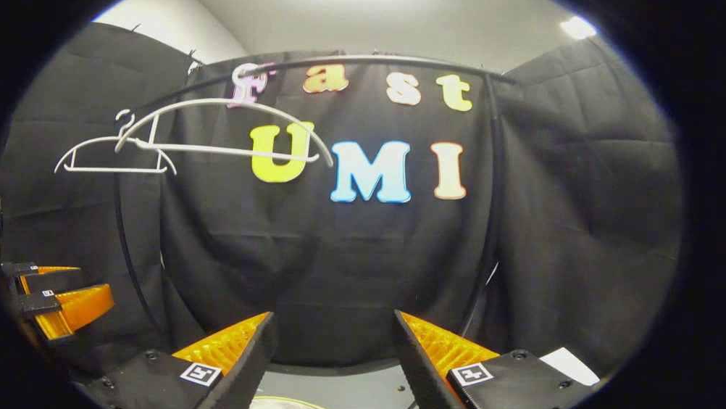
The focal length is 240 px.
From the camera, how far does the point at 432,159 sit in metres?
1.004

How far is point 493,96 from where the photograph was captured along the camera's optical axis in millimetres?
973

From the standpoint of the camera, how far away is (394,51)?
3.530ft

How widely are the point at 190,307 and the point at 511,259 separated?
5.103ft

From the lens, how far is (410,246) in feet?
3.195

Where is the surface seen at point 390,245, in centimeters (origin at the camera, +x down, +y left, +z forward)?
(19.6, -12.1, 96.8)

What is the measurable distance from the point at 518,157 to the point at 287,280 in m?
1.183

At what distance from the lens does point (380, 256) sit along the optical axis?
3.146ft

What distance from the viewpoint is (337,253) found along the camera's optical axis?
37.00 inches

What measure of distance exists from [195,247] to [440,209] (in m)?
1.155

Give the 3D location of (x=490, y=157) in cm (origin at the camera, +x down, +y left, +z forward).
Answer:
(-26.7, -62.7, 98.6)

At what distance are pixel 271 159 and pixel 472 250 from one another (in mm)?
1034

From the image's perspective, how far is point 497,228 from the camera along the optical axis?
3.062 ft

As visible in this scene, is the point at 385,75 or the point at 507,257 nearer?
the point at 507,257

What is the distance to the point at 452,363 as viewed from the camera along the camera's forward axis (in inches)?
2.92

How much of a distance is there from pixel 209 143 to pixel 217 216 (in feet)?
1.440

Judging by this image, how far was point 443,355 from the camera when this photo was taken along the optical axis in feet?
0.272

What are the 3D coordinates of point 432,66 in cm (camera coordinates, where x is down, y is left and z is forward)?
(-24.7, -11.8, 29.3)

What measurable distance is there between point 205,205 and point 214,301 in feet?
1.741
